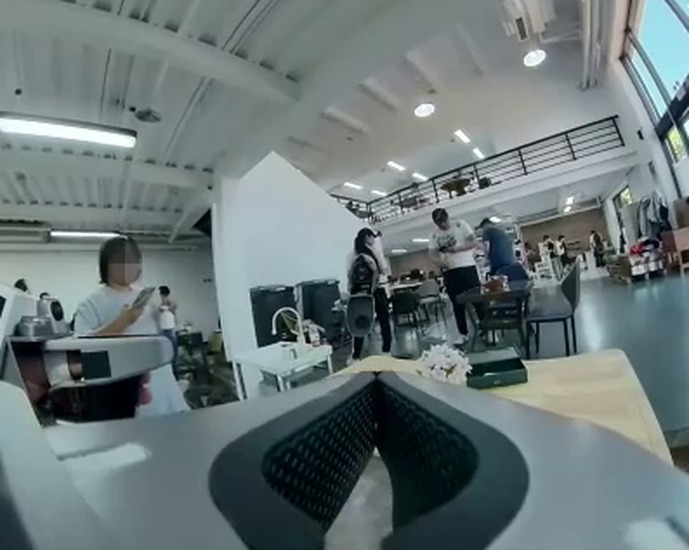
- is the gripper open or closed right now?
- the dark fingers are spread apart toward the camera but meet at their far tips, so it looks closed at the tips.
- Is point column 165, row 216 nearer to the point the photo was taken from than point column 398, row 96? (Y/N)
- Y
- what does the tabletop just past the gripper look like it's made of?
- light-coloured wood
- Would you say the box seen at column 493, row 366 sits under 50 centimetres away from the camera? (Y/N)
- N
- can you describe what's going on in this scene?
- it's a big, bright indoor space with white walls, a high ceiling and a railed upper level. several people are standing around, including one on the left holding a phone, and there are dark chairs and tables further back. a light table with white flowers and a dark green box sits just past the gripper.
